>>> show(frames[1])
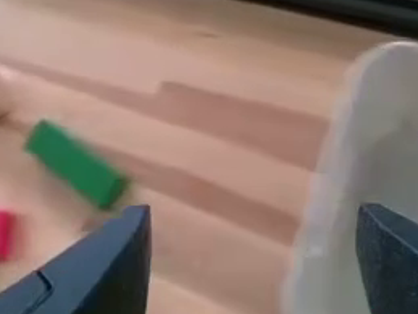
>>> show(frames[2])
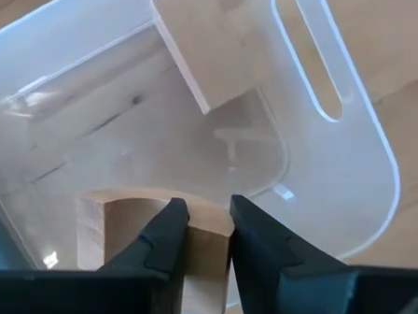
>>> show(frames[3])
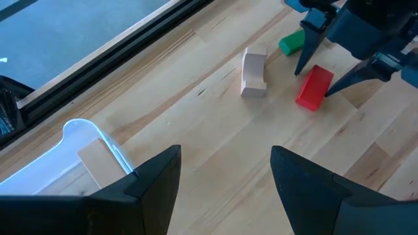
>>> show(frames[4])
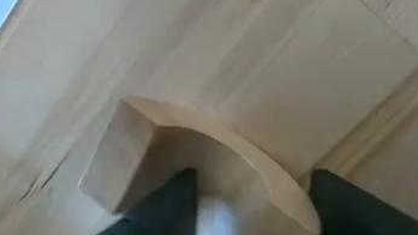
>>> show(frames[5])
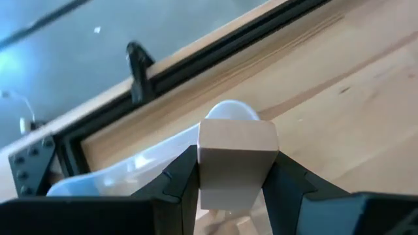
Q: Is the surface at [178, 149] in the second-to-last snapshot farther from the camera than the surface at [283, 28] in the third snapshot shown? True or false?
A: false
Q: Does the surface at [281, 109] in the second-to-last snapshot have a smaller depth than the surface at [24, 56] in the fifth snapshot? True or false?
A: true
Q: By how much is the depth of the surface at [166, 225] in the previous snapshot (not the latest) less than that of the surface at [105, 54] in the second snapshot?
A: 4.1 inches
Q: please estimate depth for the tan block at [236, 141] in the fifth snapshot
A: about 3.1 inches
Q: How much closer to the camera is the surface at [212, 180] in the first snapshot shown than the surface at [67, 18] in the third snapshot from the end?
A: 40.9 inches
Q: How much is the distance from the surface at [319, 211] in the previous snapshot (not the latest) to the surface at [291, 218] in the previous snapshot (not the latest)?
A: about 0.4 inches
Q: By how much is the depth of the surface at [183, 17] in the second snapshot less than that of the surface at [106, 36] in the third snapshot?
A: 46.9 inches
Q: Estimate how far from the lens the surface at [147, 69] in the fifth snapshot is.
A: about 10.4 inches
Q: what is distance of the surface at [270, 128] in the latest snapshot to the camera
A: about 3.2 inches
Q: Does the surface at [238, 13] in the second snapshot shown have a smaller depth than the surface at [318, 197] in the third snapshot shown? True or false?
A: false
